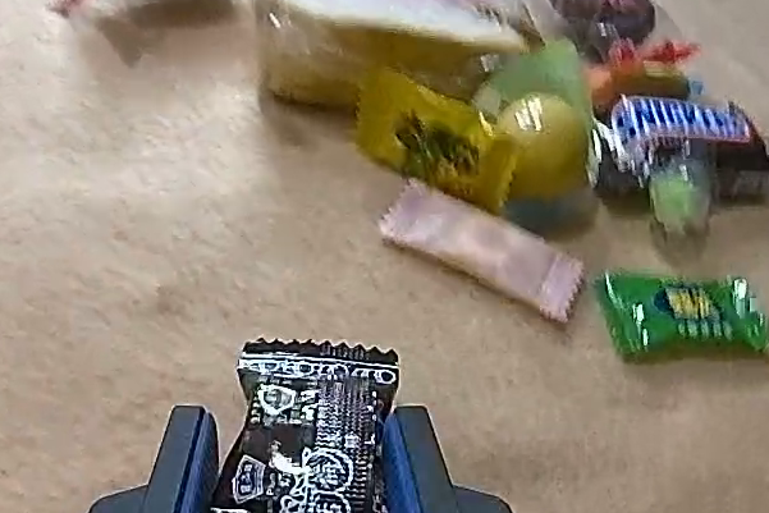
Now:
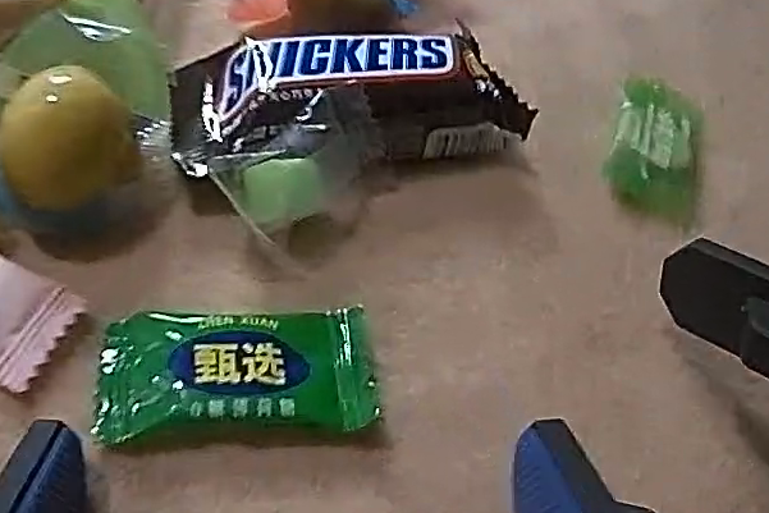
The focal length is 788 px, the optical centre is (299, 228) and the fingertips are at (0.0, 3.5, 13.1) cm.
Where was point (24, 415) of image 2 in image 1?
[563, 338]
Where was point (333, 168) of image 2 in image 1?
[703, 191]
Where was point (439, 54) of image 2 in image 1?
[740, 127]
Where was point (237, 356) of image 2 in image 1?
[691, 300]
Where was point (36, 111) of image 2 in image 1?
[554, 123]
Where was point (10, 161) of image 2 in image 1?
[531, 158]
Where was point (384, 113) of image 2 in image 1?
[718, 161]
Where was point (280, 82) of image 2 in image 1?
[659, 129]
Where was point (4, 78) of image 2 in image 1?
[491, 99]
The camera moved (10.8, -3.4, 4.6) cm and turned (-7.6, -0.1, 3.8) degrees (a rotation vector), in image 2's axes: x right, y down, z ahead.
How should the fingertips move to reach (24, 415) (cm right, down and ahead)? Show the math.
Match in image 1: (563, 338)
Lens distortion: significant, but it mostly cancels in the depth
Without the rotation = (563, 338) rotated by (7.6, 0.1, -3.8) degrees = (566, 215)
Disparity in x = 566 − 24 = 542 px
Pixels from centre = 566 − 299 = 267 px
Depth = (focal length × move right − pixels from centre × move ahead) / disparity = (788 × 10.8 − 267 × 4.6) / 542 = (8510.4 − 1228.2) / 542 = 7282.2 / 542 = 13.4 cm
Right of the camera ≈ -5.0 cm
Down from the camera ≈ 3.4 cm
From the fingertips = (right, down, depth) − fingertips = (-5.0, 3.4, 13.4) − (0.0, 3.5, 13.1) = (-5.0, -0.1, 0.3) cm
Between the fingers? maybe
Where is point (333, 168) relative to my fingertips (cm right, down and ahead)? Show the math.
Match in image 1: (703, 191)
Lens distortion: too large to triangulate
Depth ≈ 15.5 cm
Right of the camera = (x − centre x) × depth / focal length = (333 − 299) × 15.5 / 788 = 0.7 cm
Down from the camera = (y − centre y) × depth / focal length = (168 − 228) × 15.5 / 788 = -1.2 cm
From the fingertips = (right, down, depth) − fingertips = (0.7, -1.2, 15.5) − (0.0, 3.5, 13.1) = (0.7, -4.7, 2.4) cm
Between the fingers? no
